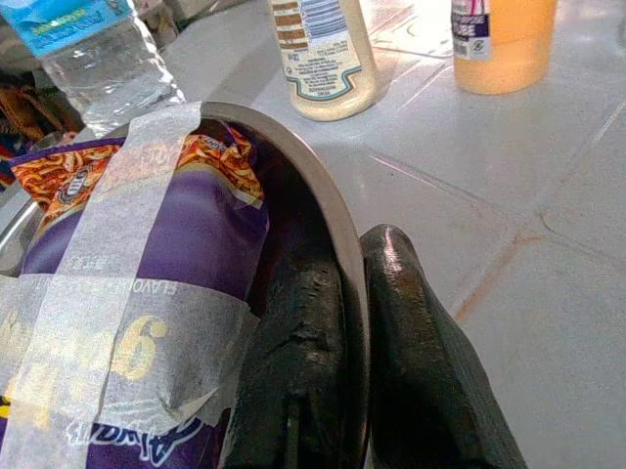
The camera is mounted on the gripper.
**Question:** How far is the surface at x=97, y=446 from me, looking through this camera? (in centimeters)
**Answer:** around 8.6 cm

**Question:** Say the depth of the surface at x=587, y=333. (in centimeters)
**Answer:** around 12.3 cm

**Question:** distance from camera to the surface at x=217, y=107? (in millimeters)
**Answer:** around 130 mm

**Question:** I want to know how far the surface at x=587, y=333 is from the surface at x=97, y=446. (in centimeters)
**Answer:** around 13.8 cm

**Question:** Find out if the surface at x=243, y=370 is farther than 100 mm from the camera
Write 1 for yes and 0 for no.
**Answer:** 0

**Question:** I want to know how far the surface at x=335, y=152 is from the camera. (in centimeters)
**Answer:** around 23.9 cm

